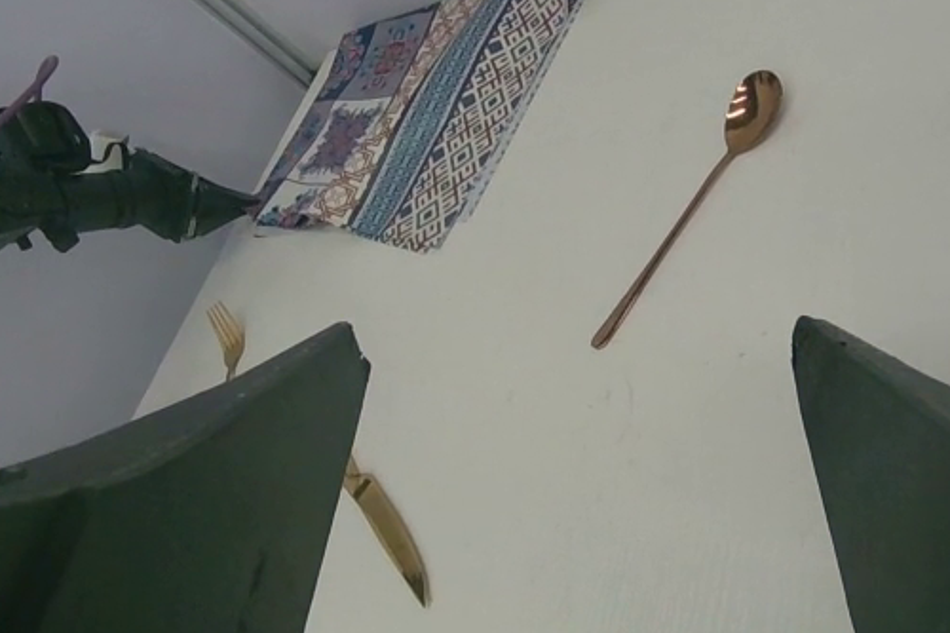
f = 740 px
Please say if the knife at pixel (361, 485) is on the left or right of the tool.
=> left
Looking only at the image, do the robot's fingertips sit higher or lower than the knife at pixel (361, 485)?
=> higher
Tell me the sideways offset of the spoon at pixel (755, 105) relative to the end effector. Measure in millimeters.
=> right by 108
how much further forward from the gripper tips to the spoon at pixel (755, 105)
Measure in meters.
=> 0.283
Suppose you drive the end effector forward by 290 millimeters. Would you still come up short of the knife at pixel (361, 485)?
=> no
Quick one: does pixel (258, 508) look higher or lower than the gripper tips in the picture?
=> lower
